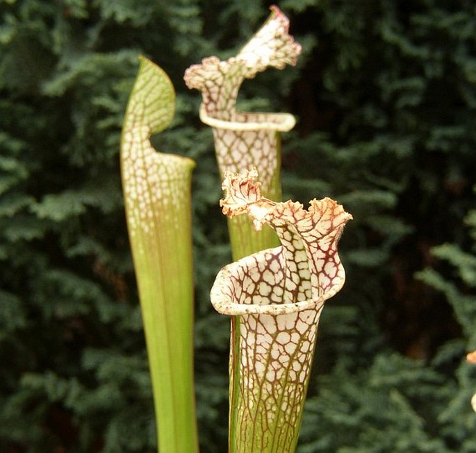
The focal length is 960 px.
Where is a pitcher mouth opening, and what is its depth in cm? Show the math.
Position in the image: (271, 308)
Endpoints: (211, 288), (335, 294)
Size in the image = √((335 - 211)² + (294 - 288)²) = 124 px
Actual size ≈ 6.0 cm
Distance = focal length × actual size / size in the image = 960 × 6.0 / 124 = 46.5 cm
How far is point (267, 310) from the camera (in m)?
0.463
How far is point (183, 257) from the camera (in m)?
0.573
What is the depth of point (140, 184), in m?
0.579
